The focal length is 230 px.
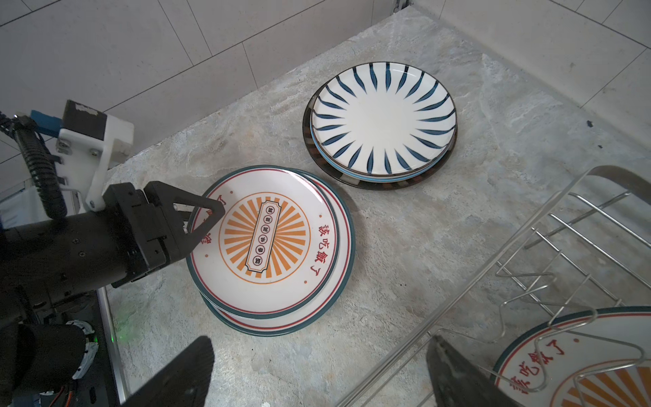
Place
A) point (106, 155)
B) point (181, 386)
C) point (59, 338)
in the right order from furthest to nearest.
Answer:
point (59, 338)
point (106, 155)
point (181, 386)

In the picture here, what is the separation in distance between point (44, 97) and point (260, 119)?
306 millimetres

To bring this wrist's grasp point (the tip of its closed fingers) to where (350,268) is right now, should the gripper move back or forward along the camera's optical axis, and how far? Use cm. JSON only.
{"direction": "forward", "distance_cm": 17.6}

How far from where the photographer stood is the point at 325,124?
346 mm

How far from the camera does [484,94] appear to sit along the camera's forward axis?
37.3cm

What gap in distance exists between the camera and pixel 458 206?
0.308 meters

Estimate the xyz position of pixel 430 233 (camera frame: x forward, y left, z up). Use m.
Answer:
(0.298, -0.150, -0.021)

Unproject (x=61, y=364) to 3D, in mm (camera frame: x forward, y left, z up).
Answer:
(240, 269, -146)

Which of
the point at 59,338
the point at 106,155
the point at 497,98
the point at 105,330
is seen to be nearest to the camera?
the point at 106,155

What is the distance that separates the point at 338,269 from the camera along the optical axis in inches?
10.75

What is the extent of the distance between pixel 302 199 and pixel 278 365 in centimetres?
18.7

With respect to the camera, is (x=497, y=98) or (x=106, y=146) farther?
(x=497, y=98)

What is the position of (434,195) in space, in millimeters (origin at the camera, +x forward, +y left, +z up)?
(317, -166, 27)

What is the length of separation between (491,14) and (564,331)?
1.550 ft

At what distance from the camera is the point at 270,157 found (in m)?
0.373

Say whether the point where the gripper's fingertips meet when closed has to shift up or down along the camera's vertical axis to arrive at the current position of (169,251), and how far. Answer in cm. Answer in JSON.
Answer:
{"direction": "up", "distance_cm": 2.1}

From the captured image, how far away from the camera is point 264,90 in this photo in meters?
0.439

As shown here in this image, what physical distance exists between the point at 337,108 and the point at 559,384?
38.2 centimetres

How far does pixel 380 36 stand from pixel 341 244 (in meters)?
0.419

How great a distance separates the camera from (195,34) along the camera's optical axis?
0.377 m

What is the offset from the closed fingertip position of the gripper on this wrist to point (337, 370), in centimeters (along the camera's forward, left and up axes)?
(15.4, -2.4, -10.6)

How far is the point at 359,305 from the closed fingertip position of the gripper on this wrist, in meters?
0.192

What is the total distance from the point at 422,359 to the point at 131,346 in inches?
13.48

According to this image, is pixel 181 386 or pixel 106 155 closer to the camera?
pixel 181 386

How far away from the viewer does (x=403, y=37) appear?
0.447 m

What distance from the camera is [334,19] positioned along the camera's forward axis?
478 millimetres

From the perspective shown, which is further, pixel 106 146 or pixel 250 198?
pixel 250 198
